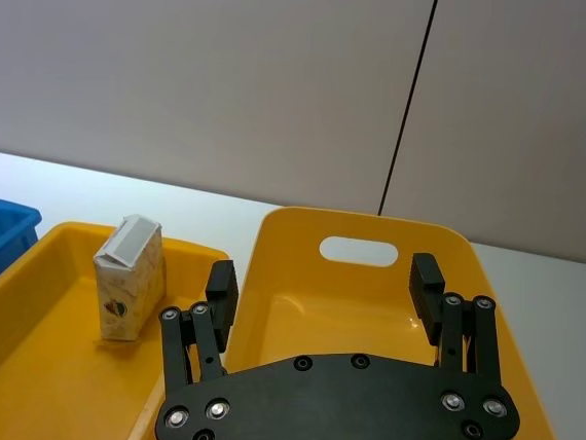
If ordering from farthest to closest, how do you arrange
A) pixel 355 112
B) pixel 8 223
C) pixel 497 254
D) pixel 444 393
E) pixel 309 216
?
pixel 497 254, pixel 355 112, pixel 8 223, pixel 309 216, pixel 444 393

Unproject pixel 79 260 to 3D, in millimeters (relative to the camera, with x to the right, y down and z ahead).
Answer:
(-226, 43, 433)

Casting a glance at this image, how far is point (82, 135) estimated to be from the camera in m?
0.624

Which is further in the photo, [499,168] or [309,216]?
[499,168]

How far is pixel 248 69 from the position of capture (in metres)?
0.521

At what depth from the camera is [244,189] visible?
0.629m

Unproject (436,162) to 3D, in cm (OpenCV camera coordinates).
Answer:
(19.6, -7.8, 54.7)

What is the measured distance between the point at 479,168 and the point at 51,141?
63.8 cm

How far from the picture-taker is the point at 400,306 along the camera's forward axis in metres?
0.458

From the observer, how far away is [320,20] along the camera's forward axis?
47.1cm

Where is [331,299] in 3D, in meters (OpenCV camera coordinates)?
(0.044, 0.091, 0.459)

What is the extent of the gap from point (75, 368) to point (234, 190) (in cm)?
34.0

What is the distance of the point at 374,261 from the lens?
54.7cm

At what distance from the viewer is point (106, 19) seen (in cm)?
51.7

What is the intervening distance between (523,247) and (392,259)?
219 millimetres

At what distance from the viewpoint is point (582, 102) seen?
0.462 m

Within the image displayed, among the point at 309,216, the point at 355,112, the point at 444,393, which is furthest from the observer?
the point at 355,112

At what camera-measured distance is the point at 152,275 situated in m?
0.382

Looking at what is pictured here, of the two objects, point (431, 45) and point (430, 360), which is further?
point (431, 45)

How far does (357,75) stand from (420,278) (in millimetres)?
386

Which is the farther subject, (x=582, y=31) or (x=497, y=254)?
(x=497, y=254)

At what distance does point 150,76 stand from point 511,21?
0.445 m

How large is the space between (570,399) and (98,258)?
1.547ft
